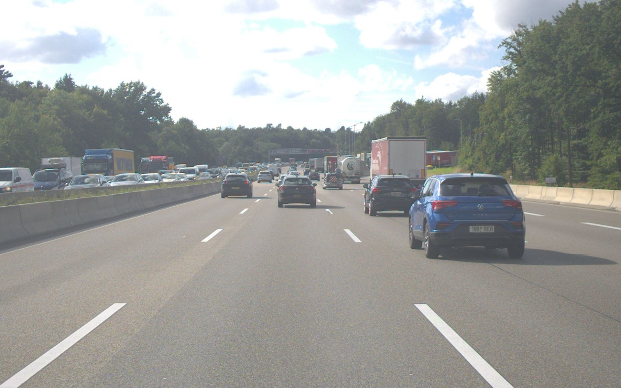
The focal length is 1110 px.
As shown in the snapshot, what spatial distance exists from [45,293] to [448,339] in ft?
20.1

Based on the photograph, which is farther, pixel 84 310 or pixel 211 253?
pixel 211 253

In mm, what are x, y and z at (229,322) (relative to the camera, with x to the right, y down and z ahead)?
(-812, 1365, 11462)

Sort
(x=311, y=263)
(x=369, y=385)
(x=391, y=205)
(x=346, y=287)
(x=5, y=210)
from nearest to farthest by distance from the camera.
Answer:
(x=369, y=385) → (x=346, y=287) → (x=311, y=263) → (x=5, y=210) → (x=391, y=205)

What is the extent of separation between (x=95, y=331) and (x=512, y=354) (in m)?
4.00

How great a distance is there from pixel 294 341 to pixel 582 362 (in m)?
2.66

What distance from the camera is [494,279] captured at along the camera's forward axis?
16.0 meters

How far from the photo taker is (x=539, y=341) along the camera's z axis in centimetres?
1022

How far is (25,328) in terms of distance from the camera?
437 inches

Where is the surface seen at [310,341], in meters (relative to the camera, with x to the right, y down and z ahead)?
(0.02, 1.37, 10.07)

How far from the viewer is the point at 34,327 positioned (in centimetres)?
1107

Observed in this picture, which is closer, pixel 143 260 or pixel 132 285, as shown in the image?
pixel 132 285

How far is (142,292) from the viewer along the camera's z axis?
14.3 meters

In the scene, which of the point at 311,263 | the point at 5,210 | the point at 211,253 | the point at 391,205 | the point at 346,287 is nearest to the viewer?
the point at 346,287

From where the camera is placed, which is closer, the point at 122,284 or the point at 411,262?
the point at 122,284

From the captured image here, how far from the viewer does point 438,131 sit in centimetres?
7130

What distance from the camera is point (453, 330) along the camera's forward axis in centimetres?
1092

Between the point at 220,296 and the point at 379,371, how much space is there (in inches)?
220

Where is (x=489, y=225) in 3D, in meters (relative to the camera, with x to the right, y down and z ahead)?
(2.98, 0.58, 18.22)

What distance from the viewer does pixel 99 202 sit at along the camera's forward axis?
3501 cm

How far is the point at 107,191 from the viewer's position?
1590 inches

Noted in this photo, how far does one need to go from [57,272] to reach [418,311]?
6971 millimetres

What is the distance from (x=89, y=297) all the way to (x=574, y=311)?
5.86 meters
